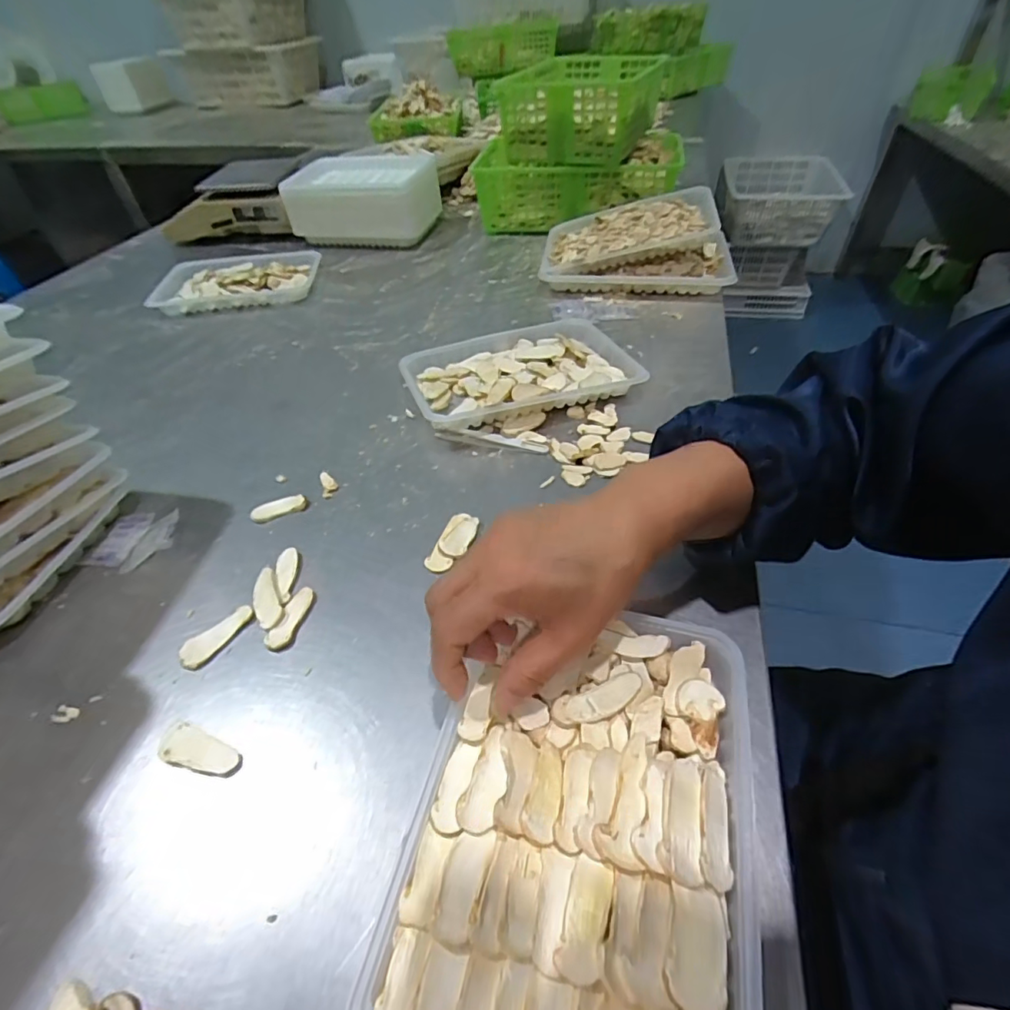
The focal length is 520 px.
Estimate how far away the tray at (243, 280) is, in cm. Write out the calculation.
Edges: (151, 292), (317, 273)
True size ≈ 26.3 cm
Apparent size = √((317 - 151)² + (292 - 273)²) = 167 px
Distance from the camera = focal length × true size / apparent size = 520 × 26.3 / 167 = 81.9 cm
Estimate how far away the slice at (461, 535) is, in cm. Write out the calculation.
Edges: (471, 515), (447, 555)
True size ≈ 3.7 cm
Apparent size = √((471 - 447)² + (555 - 515)²) = 47 px
Distance from the camera = focal length × true size / apparent size = 520 × 3.7 / 47 = 40.9 cm
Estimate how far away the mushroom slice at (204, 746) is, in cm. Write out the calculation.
Edges: (161, 739), (241, 765)
True size ≈ 5.0 cm
Apparent size = √((241 - 161)² + (765 - 739)²) = 84 px
Distance from the camera = focal length × true size / apparent size = 520 × 5.0 / 84 = 31.0 cm
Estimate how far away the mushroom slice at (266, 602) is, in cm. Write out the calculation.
Edges: (259, 573), (273, 627)
True size ≈ 4.1 cm
Apparent size = √((273 - 259)² + (627 - 573)²) = 56 px
Distance from the camera = focal length × true size / apparent size = 520 × 4.1 / 56 = 38.1 cm
